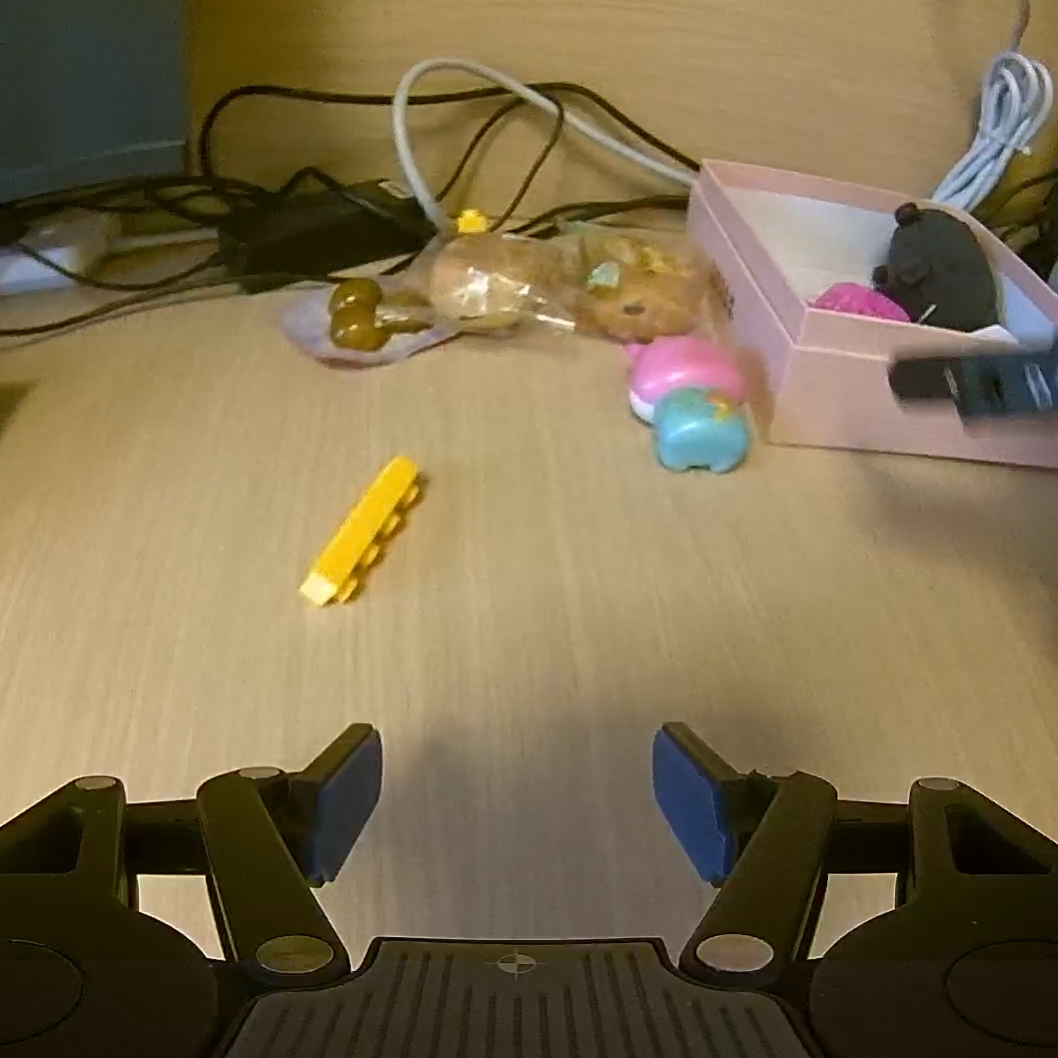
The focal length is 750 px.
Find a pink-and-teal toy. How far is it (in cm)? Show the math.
Pixel: (690, 401)
Opposite edges: (633, 409), (743, 401)
Span in pixels = √((743 − 633)² + (409 − 401)²) = 110 px
True span ≈ 4.5 cm
Depth = focal length × true span ÷ span in pixels = 750 × 4.5 ÷ 110 = 30.7 cm
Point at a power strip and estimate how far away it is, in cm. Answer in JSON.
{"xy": [1, 261], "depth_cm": 35.3}
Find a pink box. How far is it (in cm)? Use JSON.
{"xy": [853, 401], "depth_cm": 29.7}
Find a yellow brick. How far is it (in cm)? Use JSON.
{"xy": [363, 531], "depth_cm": 24.2}
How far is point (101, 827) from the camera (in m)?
0.08
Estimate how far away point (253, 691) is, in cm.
21.2
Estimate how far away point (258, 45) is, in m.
0.34
